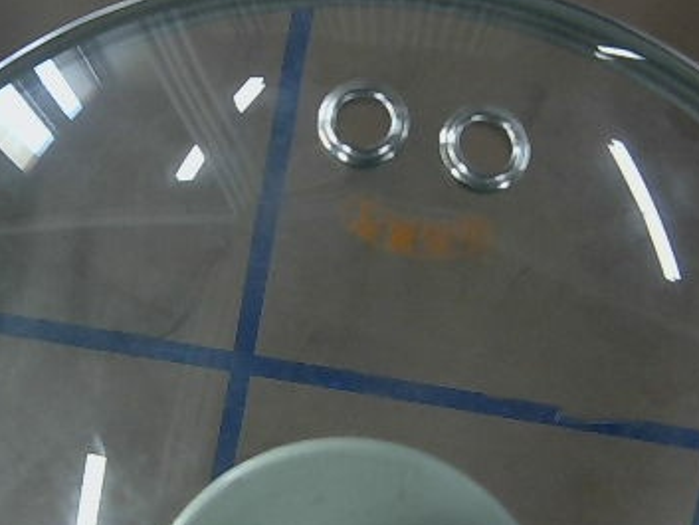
Which lies at the greater depth: pixel (555, 157) or pixel (10, 84)? I think pixel (555, 157).
Find the distance between pixel (559, 16) and the camera. Give it in mm. A rough figure will do. Roughly 187 mm from the viewpoint.
Distance of pixel (74, 502) relative to pixel (34, 488)? Give it in mm. A rough figure will do. They're about 12 mm apart.
Which is nearer to the camera, would you say: pixel (654, 454) or pixel (34, 488)? Pixel (34, 488) is in front.
What's the distance to pixel (327, 12) from the camera position? Give it in mm. A rough figure will do. Looks like 187 mm.
